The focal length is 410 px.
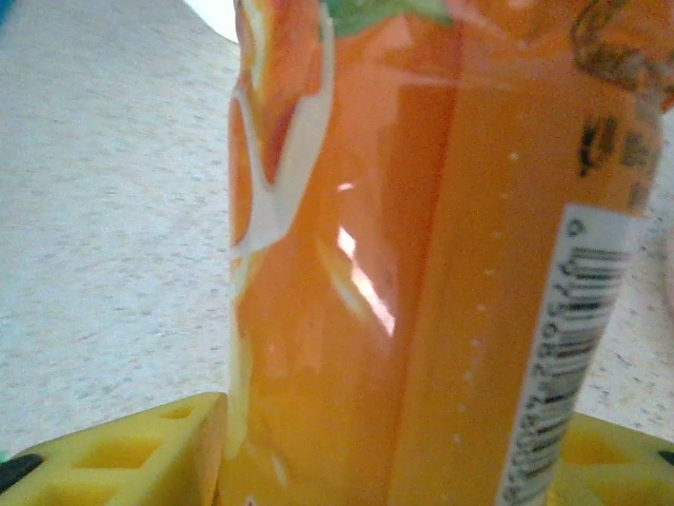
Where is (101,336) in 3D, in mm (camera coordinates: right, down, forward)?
(-163, 55, 282)

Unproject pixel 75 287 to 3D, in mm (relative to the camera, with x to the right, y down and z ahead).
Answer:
(-193, 22, 299)

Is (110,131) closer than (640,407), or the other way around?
(640,407)

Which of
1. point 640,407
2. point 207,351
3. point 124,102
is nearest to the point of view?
point 640,407

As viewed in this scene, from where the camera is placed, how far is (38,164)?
340 mm

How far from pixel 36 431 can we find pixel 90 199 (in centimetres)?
16.9

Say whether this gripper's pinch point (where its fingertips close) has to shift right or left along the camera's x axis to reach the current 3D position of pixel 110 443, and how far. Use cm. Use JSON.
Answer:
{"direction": "left", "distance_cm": 4.0}

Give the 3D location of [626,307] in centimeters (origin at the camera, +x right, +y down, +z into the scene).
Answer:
(13.1, 2.3, 18.6)

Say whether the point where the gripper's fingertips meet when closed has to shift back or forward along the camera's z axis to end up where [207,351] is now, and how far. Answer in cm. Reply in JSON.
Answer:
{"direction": "forward", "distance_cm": 15.9}

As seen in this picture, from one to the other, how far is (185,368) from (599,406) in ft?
0.733

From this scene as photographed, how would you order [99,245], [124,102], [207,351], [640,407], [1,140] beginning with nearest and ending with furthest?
[640,407], [207,351], [99,245], [124,102], [1,140]

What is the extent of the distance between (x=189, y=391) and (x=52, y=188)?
211mm

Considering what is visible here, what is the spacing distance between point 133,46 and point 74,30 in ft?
0.259

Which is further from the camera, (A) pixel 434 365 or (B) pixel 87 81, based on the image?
(B) pixel 87 81

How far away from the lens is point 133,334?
274 millimetres

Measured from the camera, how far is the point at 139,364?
26.7 cm

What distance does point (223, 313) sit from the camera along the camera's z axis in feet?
0.832

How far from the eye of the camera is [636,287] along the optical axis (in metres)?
0.186

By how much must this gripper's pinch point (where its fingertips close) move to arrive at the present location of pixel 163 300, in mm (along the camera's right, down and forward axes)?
(-116, -6, 177)

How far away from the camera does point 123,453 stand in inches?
2.81

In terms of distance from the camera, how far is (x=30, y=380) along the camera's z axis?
29.7cm

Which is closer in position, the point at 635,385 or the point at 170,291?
the point at 635,385

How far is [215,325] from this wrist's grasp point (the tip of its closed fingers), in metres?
0.179

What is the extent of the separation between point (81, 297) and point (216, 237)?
11.8 cm

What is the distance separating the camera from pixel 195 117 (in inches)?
11.50

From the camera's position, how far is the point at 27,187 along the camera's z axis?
1.112 ft

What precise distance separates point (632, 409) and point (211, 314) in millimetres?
224
